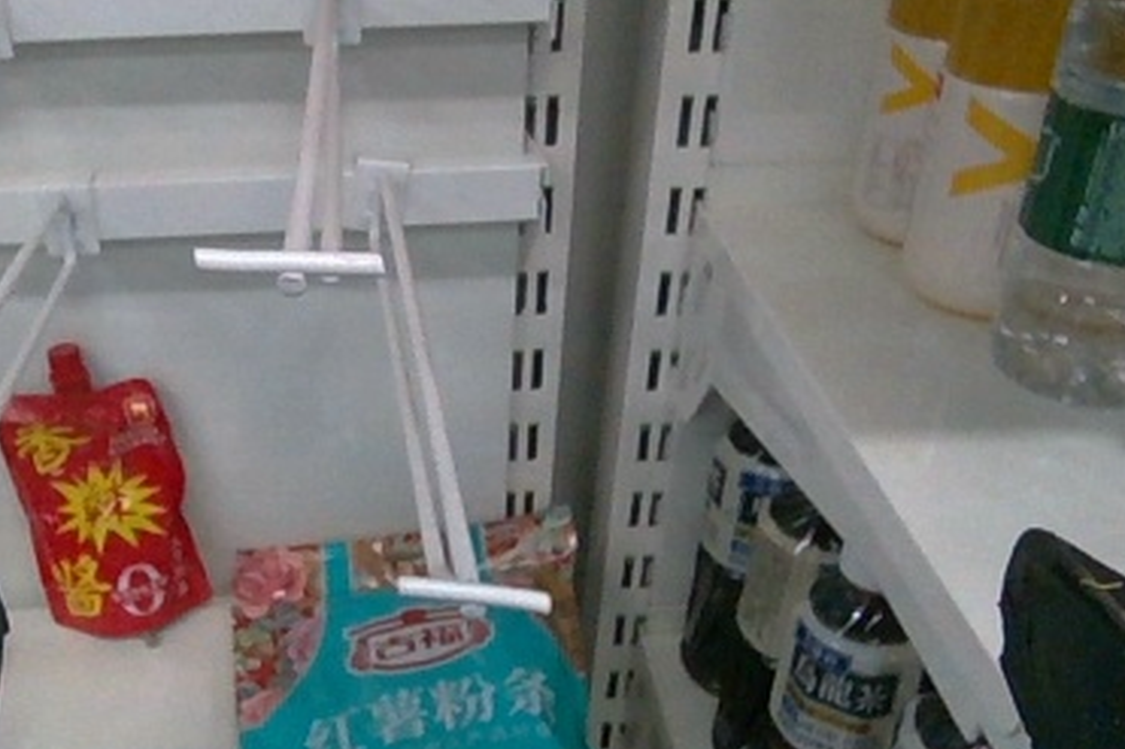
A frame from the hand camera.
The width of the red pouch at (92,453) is 8.9 centimetres.
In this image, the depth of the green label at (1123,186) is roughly 41.5 centimetres.
